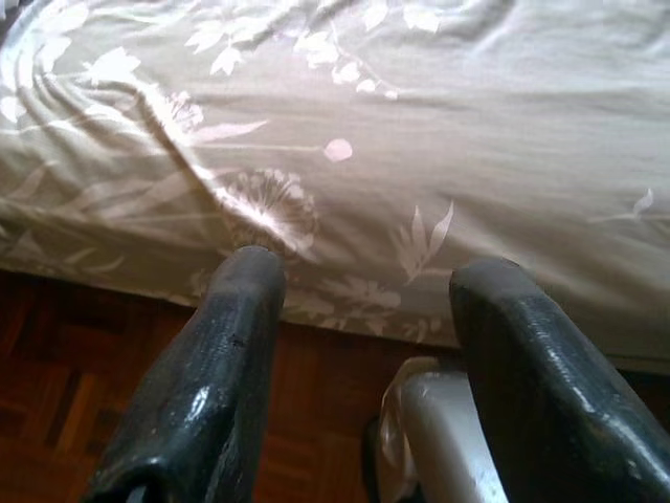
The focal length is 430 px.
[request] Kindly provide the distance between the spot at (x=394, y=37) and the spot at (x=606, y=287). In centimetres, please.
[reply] My estimate is 27 centimetres.
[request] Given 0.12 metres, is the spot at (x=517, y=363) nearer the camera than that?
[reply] Yes.
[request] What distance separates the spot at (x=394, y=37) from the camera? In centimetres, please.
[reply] Looks like 36 centimetres.
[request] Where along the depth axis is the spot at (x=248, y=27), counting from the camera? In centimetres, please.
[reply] Around 38 centimetres.
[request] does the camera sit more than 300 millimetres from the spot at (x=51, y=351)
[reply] Yes.
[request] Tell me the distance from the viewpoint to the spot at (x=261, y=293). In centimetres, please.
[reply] I'd estimate 8 centimetres.
